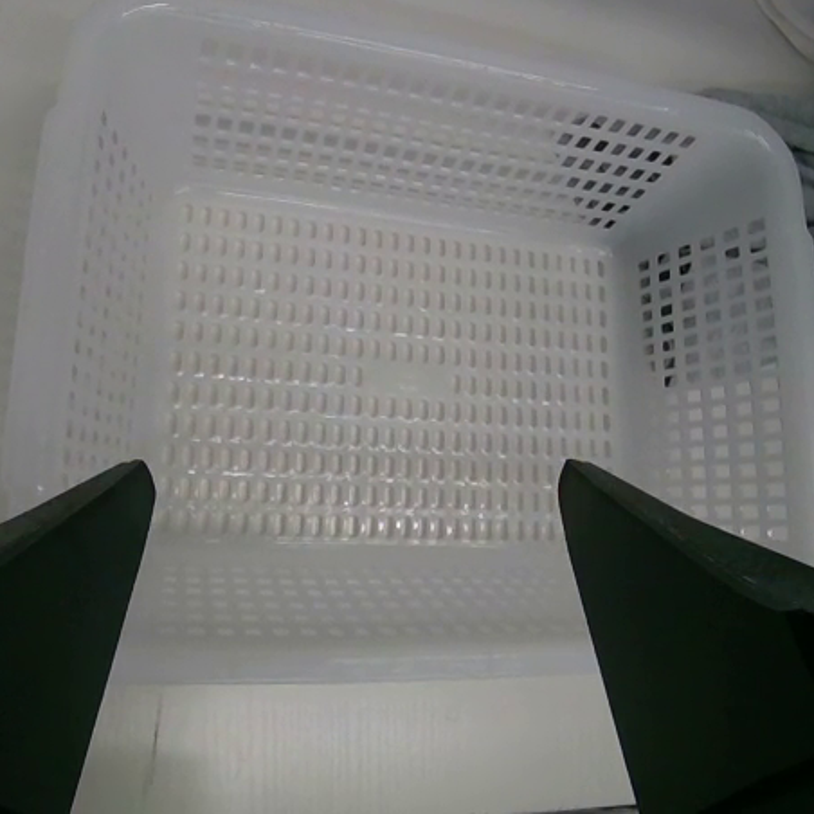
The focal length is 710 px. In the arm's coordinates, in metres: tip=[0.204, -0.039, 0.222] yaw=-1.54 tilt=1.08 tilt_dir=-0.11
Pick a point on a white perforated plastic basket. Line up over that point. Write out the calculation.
White perforated plastic basket: at (353, 278)
Going straight down, the gripper lands at: (253, 502)
Gap right in the picture ≈ 0.051 m
Gap up in the picture ≈ 0.121 m
Picture right, in the arm's axes = (cos(yaw), sin(yaw)) = (cos(-1.54), sin(-1.54)) = (0.031, -1.000)
Picture up, in the arm's axes = (-sin(yaw), cos(yaw)) = (1.000, 0.031)
Move = gap right · picture right + gap up · picture up = 0.051 · (0.031, -1.000) + 0.121 · (1.000, 0.031) = (0.123, -0.047) m
Goal = tip + move = (0.204, -0.039) + (0.123, -0.047) = (0.327, -0.086) m
Distance to move = √(0.123² + (-0.047)²) = 0.132 m
Lined up before the move (within 0.02 m)? 0.132 ≥ 0.02, so no
